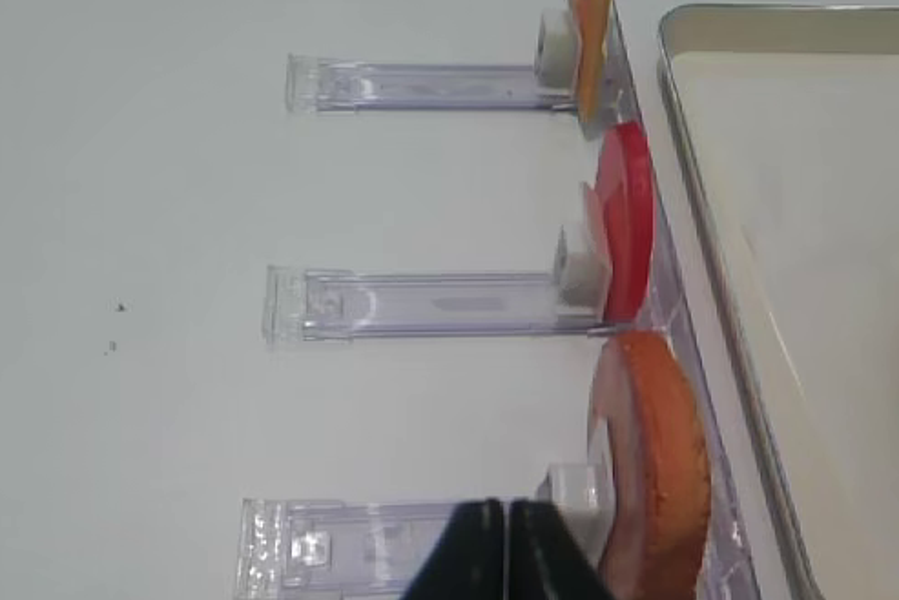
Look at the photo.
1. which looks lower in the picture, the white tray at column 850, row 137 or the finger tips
The finger tips.
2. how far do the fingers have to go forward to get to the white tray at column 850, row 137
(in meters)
~0.367 meters.
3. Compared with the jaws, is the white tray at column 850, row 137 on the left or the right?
Right.
